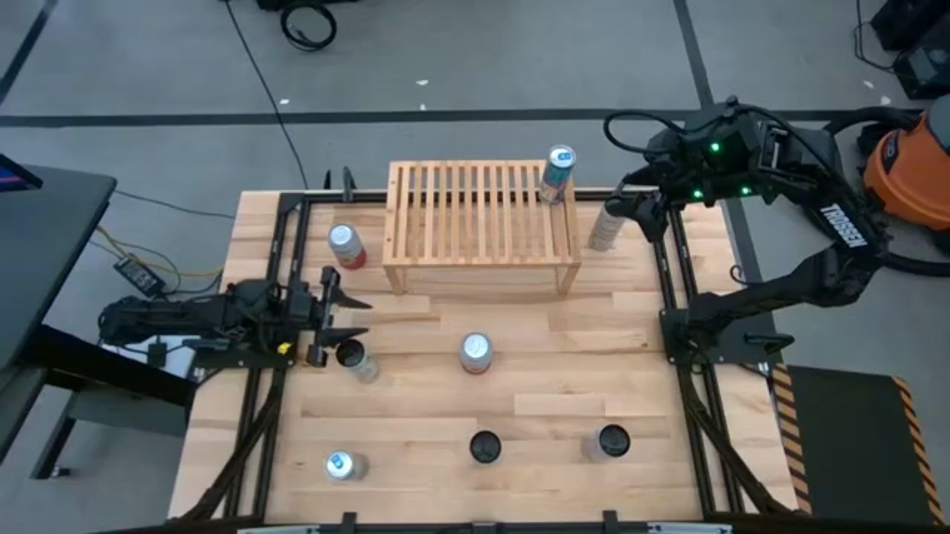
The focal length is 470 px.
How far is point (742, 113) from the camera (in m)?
0.527
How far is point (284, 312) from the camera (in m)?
0.846
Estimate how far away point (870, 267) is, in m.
0.627
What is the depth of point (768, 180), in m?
0.540
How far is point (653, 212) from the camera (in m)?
0.620
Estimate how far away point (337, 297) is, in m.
0.858
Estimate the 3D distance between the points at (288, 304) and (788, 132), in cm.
80.0
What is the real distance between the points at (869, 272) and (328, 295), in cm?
83.7
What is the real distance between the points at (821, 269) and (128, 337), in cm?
118.2
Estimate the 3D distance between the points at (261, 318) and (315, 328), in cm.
9.1
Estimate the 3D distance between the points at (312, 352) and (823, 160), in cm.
77.4
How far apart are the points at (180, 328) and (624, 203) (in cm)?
83.8
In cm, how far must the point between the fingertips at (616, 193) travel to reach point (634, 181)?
3.6
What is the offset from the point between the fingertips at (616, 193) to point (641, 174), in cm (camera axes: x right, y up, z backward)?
3.6, 2.8, 1.1
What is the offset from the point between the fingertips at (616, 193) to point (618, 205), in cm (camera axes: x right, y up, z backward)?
-1.0, -2.4, 4.2
